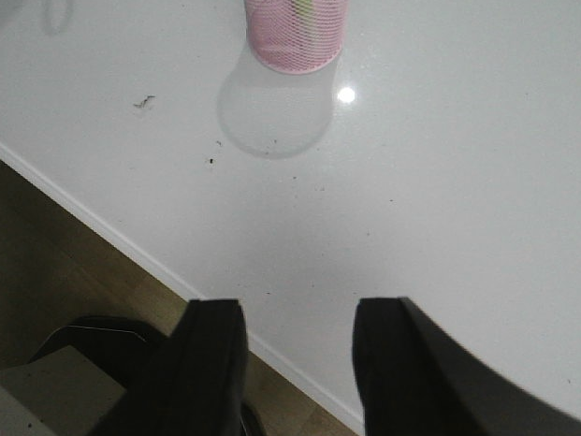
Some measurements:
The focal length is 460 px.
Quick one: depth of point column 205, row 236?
33.0 cm

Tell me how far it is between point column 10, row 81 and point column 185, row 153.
16.1 cm

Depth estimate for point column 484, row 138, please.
34.8 cm

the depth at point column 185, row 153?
35.2 cm

